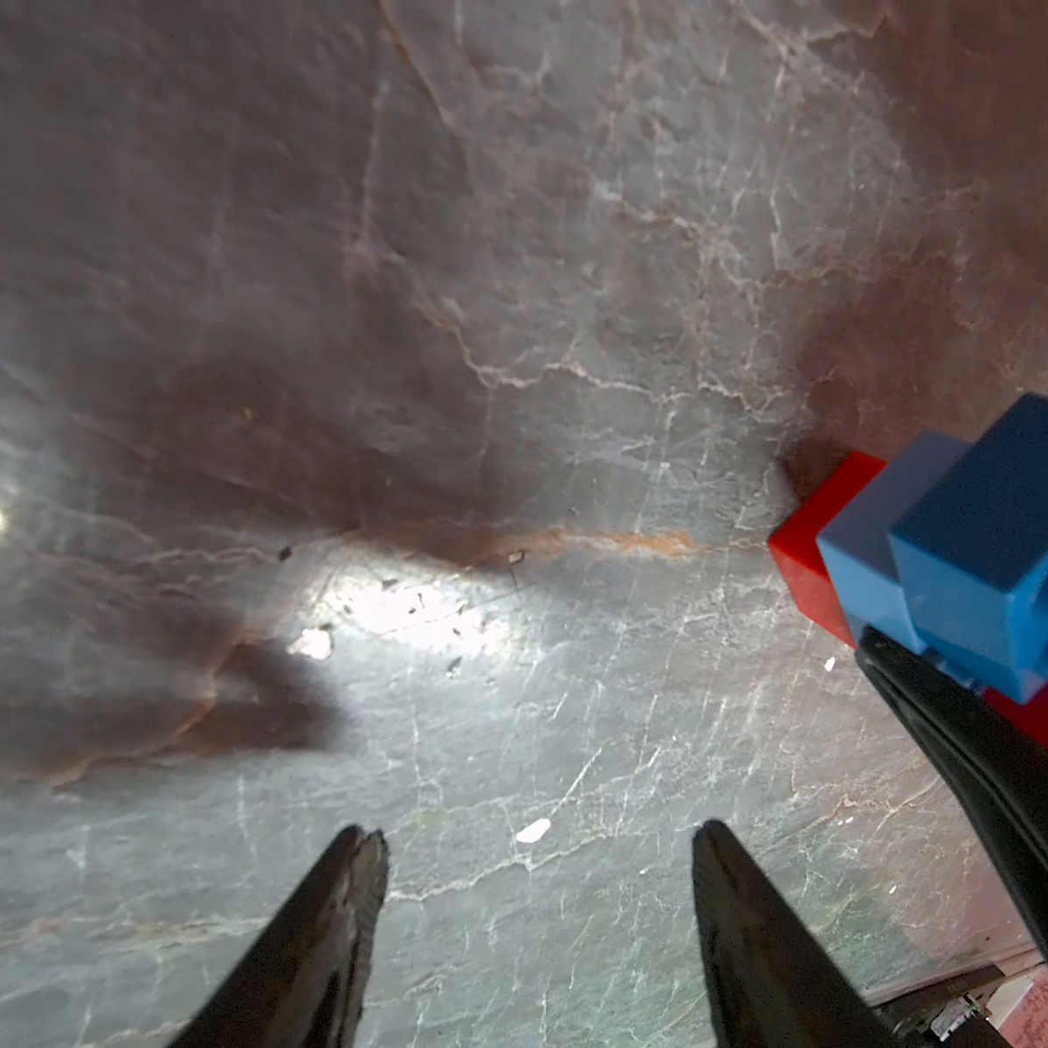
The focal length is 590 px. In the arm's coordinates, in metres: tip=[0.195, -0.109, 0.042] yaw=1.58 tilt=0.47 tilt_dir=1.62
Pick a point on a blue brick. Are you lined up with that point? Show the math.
Blue brick: at (1024, 543)
Spot straight below the gripper: (463, 719)
Error right in the picture ~ 0.065 m
Error up in the picture ~ 0.048 m
Picture right, in the arm's axes = (cos(yaw), sin(yaw)) = (cos(1.58), sin(1.58)) = (-0.009, 1.000)
Picture up, in the arm's axes = (-sin(yaw), cos(yaw)) = (-1.000, -0.009)
Move = error right * picture right + error up * picture up = 0.065 * (-0.009, 1.000) + 0.048 * (-1.000, -0.009) = (-0.049, 0.065) m
New position = tip + move = (0.195, -0.109) + (-0.049, 0.065) = (0.146, -0.044) m
Distance to move = sqrt((-0.049)**2 + 0.065**2) = 0.081 m
Lined up (within 0.02 m)? 0.081 >= 0.02, so no
